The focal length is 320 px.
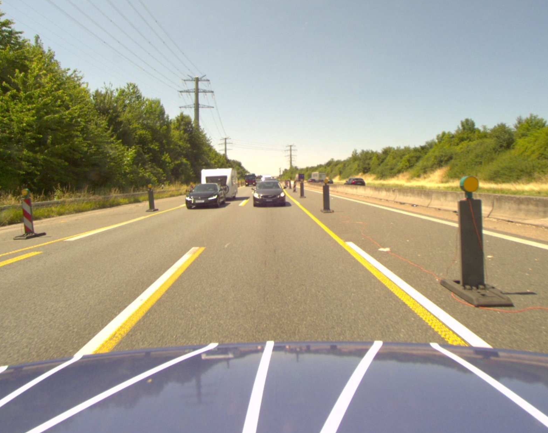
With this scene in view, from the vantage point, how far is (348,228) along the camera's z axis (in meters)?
10.2

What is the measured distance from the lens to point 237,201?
23.9 metres

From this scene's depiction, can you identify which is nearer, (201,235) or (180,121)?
(201,235)

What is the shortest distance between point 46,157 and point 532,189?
132 ft

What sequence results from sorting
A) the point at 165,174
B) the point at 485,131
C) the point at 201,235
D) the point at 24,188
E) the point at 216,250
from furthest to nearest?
the point at 485,131
the point at 165,174
the point at 24,188
the point at 201,235
the point at 216,250

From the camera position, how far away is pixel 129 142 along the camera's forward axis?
112 feet

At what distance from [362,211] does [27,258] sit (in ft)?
40.4

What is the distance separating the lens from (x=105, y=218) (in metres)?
15.3

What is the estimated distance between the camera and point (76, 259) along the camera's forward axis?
7307 mm

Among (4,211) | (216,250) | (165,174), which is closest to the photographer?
(216,250)

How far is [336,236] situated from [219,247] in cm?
327

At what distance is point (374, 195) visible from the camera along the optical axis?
887 inches

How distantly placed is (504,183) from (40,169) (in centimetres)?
4389

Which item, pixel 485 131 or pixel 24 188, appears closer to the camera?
pixel 24 188

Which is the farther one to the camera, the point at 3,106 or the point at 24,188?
the point at 24,188

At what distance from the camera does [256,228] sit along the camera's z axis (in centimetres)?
1079

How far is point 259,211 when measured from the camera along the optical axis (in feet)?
53.6

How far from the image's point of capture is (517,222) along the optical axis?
968 cm

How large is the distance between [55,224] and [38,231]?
71.2 inches

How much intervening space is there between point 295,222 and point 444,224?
16.4ft

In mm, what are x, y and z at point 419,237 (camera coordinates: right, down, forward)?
(3831, 516, 8596)

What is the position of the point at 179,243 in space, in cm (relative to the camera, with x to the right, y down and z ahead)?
(-255, 69, 871)

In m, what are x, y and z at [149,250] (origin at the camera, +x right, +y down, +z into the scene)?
(-3.09, 0.80, 8.04)
